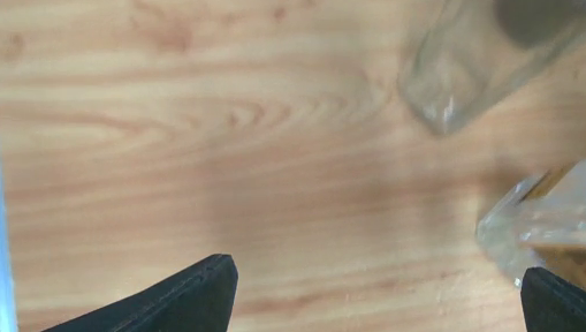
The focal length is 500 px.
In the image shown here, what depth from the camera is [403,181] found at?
0.33m

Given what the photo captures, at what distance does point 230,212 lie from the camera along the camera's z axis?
0.33m

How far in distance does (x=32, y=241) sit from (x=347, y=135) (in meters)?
0.20

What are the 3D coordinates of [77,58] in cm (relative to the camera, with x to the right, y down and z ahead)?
(-13.1, -6.5, 34.1)

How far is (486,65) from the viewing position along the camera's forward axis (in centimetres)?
33.7

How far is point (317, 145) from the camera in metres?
0.33

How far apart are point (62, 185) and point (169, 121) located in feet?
0.24

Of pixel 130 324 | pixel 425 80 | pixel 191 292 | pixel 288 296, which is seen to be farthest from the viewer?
pixel 425 80

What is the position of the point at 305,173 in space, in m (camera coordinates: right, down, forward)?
(0.009, 0.005, 0.328)

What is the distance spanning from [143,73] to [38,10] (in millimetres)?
73

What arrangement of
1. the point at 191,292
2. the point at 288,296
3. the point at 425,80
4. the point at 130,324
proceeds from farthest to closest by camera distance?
1. the point at 425,80
2. the point at 288,296
3. the point at 191,292
4. the point at 130,324

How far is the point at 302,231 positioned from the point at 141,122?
0.398 ft

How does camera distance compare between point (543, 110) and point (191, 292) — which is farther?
point (543, 110)

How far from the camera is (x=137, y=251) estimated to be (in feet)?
1.06

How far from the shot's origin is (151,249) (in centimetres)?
32.2

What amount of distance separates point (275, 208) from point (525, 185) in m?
0.17

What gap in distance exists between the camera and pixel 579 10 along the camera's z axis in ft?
0.90

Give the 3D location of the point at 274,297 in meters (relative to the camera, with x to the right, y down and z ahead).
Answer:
(-0.011, 0.084, 0.316)

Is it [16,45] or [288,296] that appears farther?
[16,45]

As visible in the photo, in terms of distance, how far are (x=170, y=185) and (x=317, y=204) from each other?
92mm

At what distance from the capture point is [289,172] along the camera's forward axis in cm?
32.8

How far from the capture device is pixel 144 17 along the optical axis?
1.131 ft
